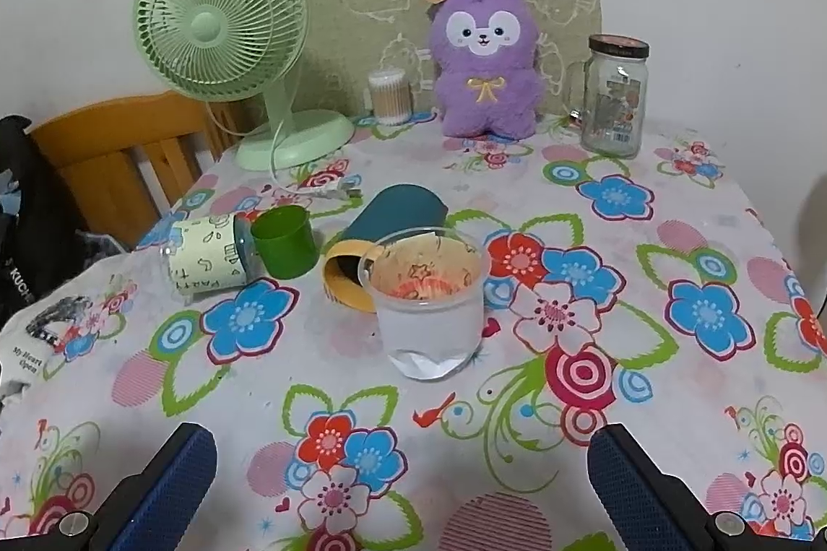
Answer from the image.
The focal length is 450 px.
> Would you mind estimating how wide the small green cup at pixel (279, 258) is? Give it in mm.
48 millimeters
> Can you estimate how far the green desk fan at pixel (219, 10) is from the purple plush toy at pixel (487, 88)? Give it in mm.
321 millimeters
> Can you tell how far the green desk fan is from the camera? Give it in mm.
364 millimeters
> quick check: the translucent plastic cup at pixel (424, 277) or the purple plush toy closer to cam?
The translucent plastic cup
